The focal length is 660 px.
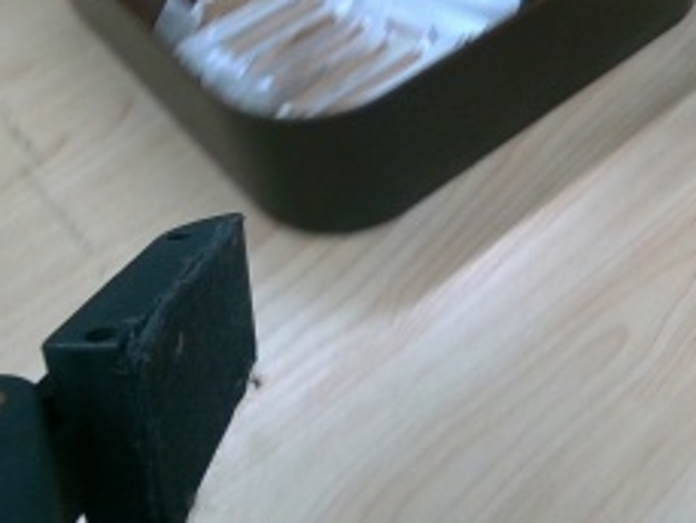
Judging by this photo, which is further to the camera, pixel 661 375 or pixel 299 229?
pixel 299 229

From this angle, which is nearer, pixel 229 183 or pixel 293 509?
pixel 293 509

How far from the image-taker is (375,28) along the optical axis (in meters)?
0.243

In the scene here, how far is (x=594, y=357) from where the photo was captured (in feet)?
0.702

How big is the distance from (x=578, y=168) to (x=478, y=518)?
0.143m

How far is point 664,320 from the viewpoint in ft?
0.712

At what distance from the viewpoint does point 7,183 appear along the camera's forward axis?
29.6cm

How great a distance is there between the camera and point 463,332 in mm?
226

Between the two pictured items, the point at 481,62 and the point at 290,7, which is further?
the point at 290,7

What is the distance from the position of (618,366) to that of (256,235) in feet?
0.466

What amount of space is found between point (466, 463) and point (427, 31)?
0.152m

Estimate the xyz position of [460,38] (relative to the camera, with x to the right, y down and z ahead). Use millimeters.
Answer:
(41, -81, 236)

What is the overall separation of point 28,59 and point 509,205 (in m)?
0.245

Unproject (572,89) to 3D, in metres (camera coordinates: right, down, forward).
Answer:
(0.097, -0.075, 0.277)

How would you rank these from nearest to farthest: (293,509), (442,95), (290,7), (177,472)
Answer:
(177,472)
(293,509)
(442,95)
(290,7)

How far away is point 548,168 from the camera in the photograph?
26.1 centimetres

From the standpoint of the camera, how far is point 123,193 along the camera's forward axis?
285 millimetres

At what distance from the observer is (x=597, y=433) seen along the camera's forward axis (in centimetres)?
20.0

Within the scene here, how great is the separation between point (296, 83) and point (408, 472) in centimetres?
13.4

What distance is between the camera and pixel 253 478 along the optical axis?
0.209 meters

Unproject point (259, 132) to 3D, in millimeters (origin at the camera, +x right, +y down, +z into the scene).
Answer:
(-27, -41, 218)

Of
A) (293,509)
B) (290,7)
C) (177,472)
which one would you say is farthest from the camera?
(290,7)

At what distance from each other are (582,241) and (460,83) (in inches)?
2.92
